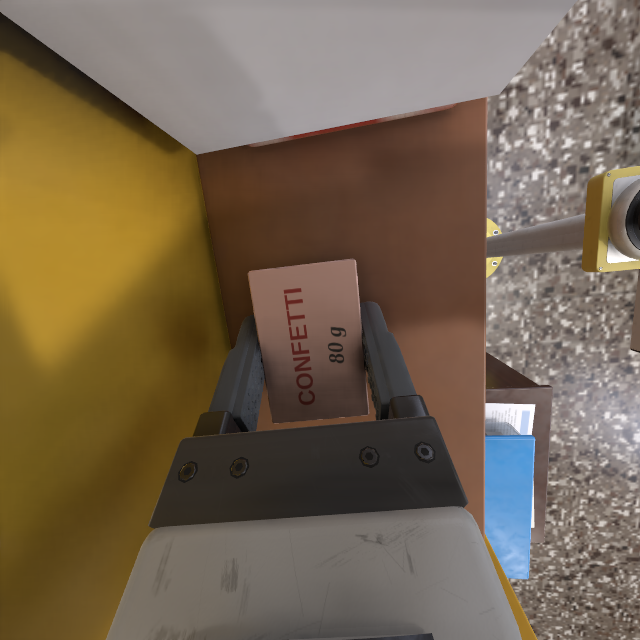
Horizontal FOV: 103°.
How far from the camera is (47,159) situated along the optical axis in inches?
3.09

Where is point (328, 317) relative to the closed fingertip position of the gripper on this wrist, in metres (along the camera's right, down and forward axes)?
(0.008, -0.001, -0.023)

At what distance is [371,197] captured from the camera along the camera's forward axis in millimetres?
144

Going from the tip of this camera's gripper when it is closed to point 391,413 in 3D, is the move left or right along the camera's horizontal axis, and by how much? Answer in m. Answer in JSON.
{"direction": "right", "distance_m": 0.027}

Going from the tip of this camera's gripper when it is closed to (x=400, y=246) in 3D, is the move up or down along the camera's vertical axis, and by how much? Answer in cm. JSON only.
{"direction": "up", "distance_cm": 4.3}

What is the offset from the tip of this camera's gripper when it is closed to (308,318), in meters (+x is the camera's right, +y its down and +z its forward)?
(-0.001, -0.001, -0.023)

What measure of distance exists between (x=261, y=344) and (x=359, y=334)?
0.042 meters

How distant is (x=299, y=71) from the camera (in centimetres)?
7.6

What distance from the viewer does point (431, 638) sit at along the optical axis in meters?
0.039

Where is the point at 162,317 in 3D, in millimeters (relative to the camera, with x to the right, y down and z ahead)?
(-74, -1, 119)

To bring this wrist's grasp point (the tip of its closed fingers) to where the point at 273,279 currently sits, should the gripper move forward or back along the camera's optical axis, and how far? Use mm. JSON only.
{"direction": "back", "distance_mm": 25}

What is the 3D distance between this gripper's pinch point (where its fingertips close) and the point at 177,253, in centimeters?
7.9

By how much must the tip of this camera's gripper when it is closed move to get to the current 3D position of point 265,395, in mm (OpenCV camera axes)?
(-34, 52, 47)

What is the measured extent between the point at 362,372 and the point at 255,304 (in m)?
0.054

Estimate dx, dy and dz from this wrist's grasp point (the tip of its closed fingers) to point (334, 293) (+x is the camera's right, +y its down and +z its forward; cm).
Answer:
(1.0, -1.1, -2.5)

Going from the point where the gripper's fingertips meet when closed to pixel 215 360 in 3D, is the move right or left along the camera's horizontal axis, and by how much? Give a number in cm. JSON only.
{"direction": "left", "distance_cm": 6.1}

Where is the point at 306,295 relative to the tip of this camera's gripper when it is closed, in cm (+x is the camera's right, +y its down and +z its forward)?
(-0.2, -1.1, -2.5)

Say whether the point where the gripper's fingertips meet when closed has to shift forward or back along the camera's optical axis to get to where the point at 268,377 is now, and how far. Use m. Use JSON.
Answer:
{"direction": "back", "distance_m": 0.017}

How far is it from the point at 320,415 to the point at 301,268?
66 millimetres

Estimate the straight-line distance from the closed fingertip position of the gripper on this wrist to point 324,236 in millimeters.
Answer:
55
